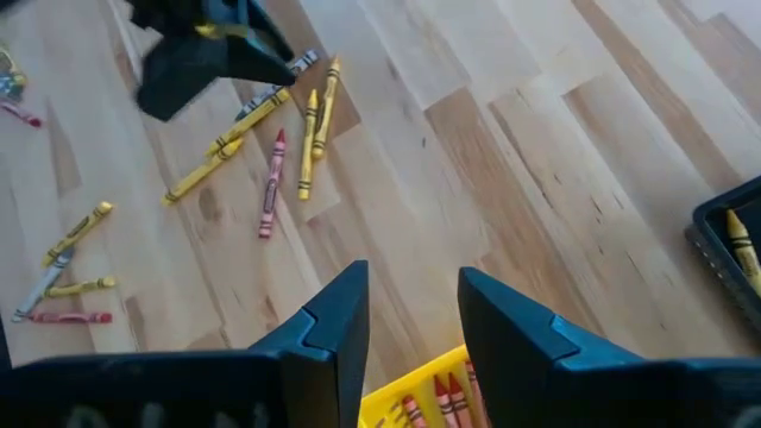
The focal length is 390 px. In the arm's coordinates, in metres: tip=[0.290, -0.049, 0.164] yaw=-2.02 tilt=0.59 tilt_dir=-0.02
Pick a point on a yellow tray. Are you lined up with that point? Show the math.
Yellow tray: at (378, 410)
Spot straight below the gripper: (468, 281)
Gap right in the picture ≈ -0.054 m
Gap up in the picture ≈ -0.078 m
Picture right, in the arm's axes = (cos(yaw), sin(yaw)) = (cos(-2.02), sin(-2.02)) = (-0.434, -0.901)
Picture up, in the arm's axes = (-sin(yaw), cos(yaw)) = (0.901, -0.434)
Move = gap right × picture right + gap up × picture up = -0.054 × (-0.434, -0.901) + (-0.078) × (0.901, -0.434) = (-0.047, 0.083) m
New position = tip + move = (0.290, -0.049) + (-0.047, 0.083) = (0.243, 0.034) m
Distance to move = √((-0.047)² + 0.083²) = 0.095 m
Lined up (within 0.02 m)? 0.095 ≥ 0.02, so no
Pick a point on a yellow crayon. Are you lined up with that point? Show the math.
Yellow crayon: at (90, 220)
Spot straight below the gripper: (468, 281)
Gap right in the picture ≈ -0.344 m
Gap up in the picture ≈ 0.055 m
Picture right, in the arm's axes = (cos(yaw), sin(yaw)) = (cos(-2.02), sin(-2.02)) = (-0.434, -0.901)
Picture up, in the arm's axes = (-sin(yaw), cos(yaw)) = (0.901, -0.434)
Move = gap right × picture right + gap up × picture up = -0.344 × (-0.434, -0.901) + 0.055 × (0.901, -0.434) = (0.199, 0.286) m
New position = tip + move = (0.290, -0.049) + (0.199, 0.286) = (0.489, 0.237) m
Distance to move = √(0.199² + 0.286²) = 0.348 m
Lined up (within 0.02 m)? 0.348 ≥ 0.02, so no
